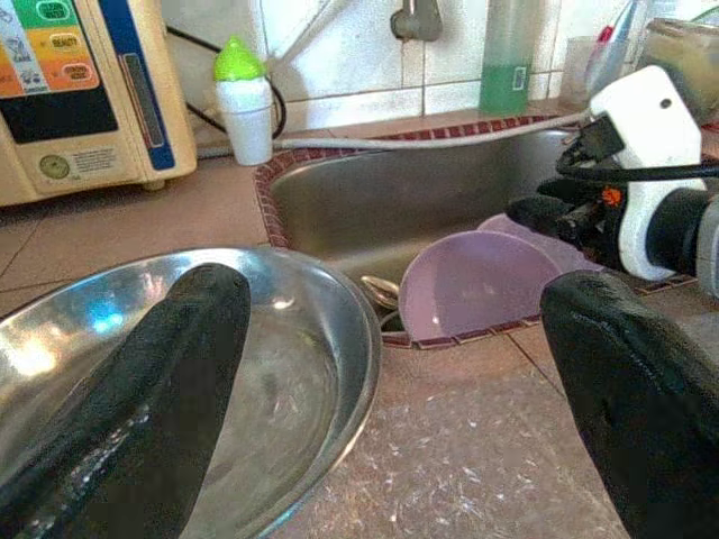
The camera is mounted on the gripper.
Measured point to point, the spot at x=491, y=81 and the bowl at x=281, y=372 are 48.9 cm apart.
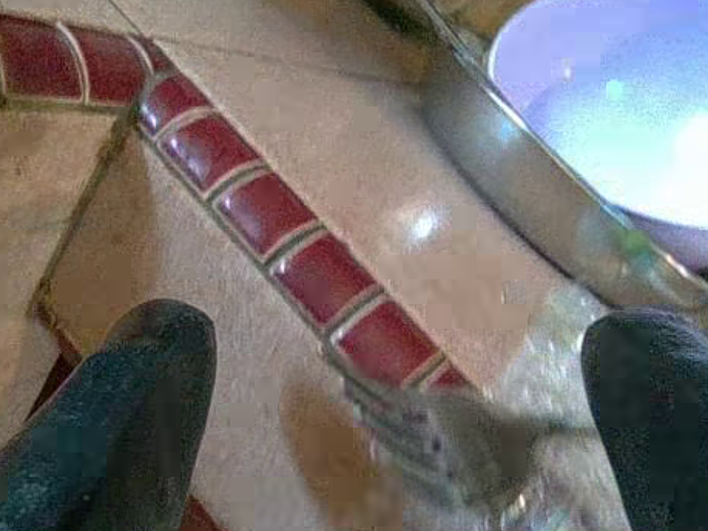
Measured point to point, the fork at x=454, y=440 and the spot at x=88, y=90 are 10.8 cm apart.
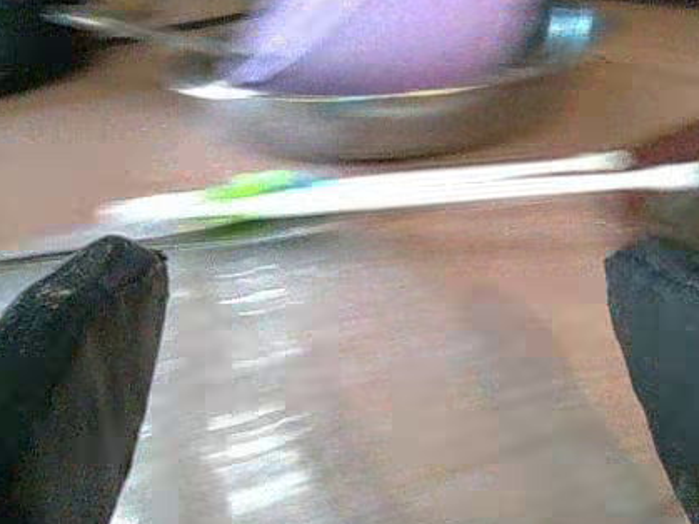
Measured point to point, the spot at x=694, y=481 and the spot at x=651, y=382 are 1.3 cm apart.
